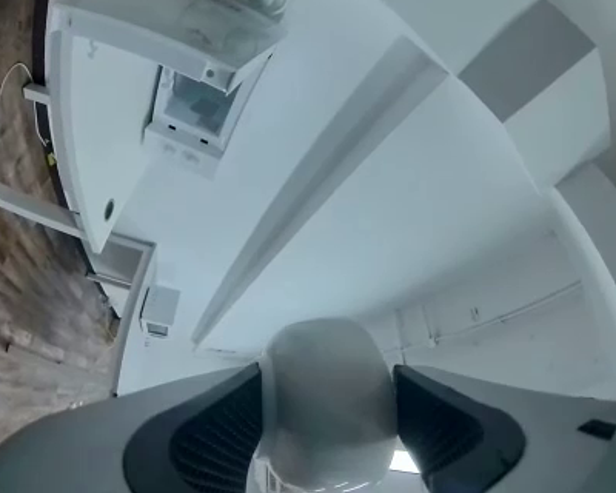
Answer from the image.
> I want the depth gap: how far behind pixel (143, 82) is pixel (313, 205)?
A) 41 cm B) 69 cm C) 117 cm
B
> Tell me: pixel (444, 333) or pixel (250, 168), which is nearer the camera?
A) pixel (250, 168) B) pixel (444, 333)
A
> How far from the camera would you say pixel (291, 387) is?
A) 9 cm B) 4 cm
A
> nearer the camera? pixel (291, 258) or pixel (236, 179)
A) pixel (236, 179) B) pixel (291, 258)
A
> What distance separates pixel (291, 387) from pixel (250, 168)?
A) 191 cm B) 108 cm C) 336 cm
B
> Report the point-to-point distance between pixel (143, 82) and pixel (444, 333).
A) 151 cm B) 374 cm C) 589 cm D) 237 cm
D
